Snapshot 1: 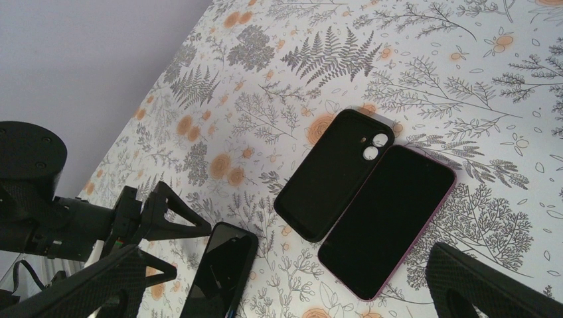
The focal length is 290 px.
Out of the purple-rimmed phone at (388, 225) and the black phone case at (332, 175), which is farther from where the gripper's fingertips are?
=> the black phone case
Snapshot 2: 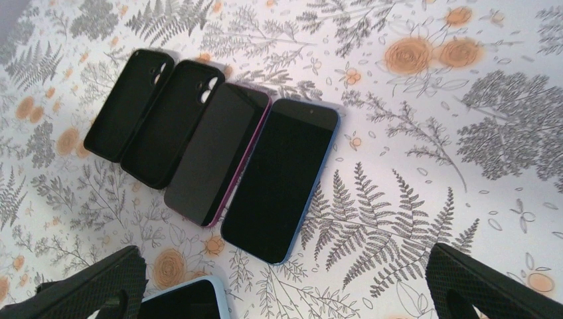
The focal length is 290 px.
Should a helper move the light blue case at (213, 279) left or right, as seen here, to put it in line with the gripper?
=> right
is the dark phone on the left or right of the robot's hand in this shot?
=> left
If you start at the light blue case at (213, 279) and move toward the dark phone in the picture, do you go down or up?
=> up
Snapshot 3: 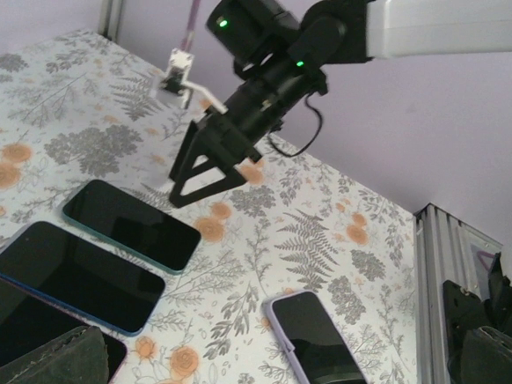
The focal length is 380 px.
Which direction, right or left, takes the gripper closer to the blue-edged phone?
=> left
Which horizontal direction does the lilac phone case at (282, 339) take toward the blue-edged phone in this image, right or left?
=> left
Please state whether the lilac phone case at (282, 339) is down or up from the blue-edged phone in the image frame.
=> down
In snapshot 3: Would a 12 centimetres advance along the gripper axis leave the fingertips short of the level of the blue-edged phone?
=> yes
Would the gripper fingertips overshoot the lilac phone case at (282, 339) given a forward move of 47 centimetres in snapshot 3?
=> yes
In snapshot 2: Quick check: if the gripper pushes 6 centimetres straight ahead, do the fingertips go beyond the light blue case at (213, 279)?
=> no
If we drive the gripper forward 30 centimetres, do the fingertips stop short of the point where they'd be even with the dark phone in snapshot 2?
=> no
